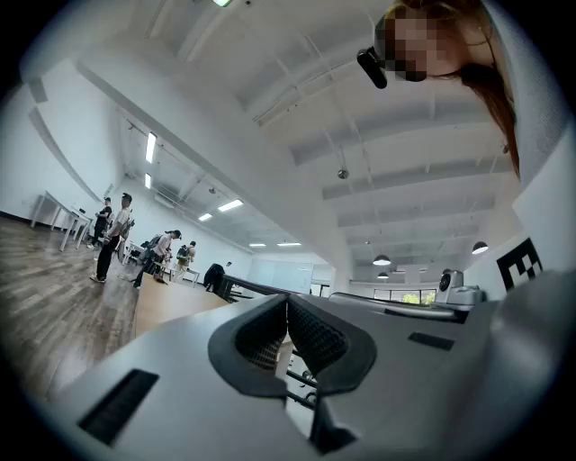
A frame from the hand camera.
Input: distance camera the spot at pixel (251, 111)
Output: Approximately 1.92m
Input: How far away does the spot at pixel (310, 153) sit from the point where this was shot?
Output: Approximately 2.90m
Input: Please tell me the depth of the spot at pixel (355, 287) as seen from the camera.
Output: Approximately 6.05m
Input: How much distance separates the camera from the spot at pixel (408, 293)?
Output: Approximately 5.03m
Input: Now determine: the spot at pixel (257, 245) or the spot at pixel (334, 219), which is farther from the camera?
Output: The spot at pixel (257, 245)
Input: Depth estimate for the spot at pixel (321, 262), please.
Output: Approximately 5.98m
